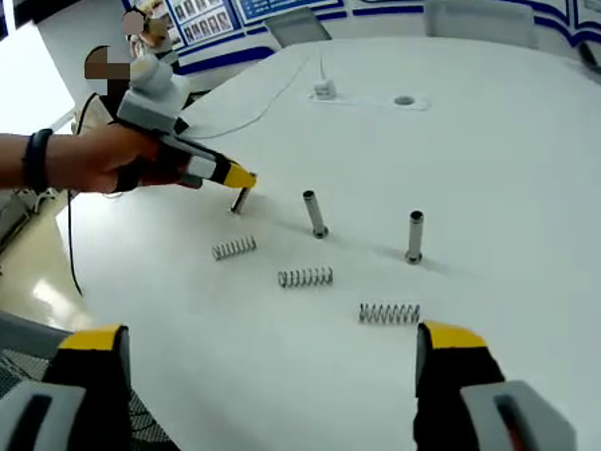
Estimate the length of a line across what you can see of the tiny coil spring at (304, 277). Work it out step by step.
Physical span ≈ 5.2 cm
Edges: (278, 279), (331, 275)
Span in the image = √((331 − 278)² + (279 − 275)²) = 53 px
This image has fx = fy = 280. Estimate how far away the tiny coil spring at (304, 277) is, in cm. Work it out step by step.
Distance from the camera = focal length × physical span ÷ span in the image = 280 × 5.2 ÷ 53 = 27.5 cm
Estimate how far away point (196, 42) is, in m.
3.19
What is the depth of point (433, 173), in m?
0.31
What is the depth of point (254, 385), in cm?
19.3
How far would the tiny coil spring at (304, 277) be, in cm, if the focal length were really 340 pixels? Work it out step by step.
Distance from the camera = focal length × physical span ÷ span in the image = 340 × 5.2 ÷ 53 = 33.4 cm
